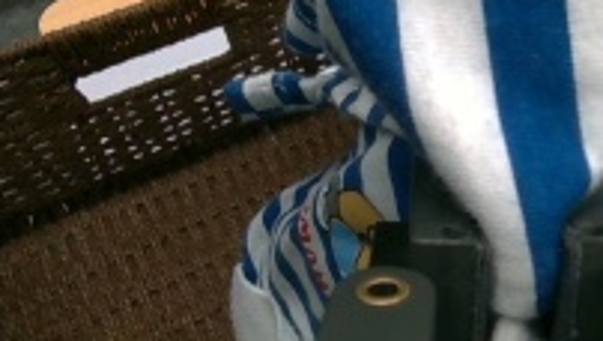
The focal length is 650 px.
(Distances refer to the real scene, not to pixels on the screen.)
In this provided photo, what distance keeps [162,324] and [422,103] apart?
11.99 inches

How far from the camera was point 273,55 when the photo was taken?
386 millimetres

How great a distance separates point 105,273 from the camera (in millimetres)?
381

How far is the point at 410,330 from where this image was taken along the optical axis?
6.6 cm

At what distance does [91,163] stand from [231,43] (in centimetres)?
10.5

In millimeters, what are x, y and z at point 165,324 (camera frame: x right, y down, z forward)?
(-68, 80, 361)

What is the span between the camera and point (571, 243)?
75 mm

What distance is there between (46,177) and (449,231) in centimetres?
34.6

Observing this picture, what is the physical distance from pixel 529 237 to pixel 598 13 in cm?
3.0

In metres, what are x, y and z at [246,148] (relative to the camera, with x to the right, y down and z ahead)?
(-0.032, -0.014, 0.413)

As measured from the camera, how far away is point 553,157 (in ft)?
0.261

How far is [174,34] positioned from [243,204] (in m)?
0.105

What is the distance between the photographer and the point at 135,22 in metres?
0.337

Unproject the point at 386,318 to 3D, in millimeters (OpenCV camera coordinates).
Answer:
(9, 15, 68)

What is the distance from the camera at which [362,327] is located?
0.220 feet

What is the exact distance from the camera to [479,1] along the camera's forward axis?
77mm

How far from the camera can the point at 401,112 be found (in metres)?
0.085

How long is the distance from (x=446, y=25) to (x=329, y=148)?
1.074ft

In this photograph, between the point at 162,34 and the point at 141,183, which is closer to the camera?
the point at 162,34
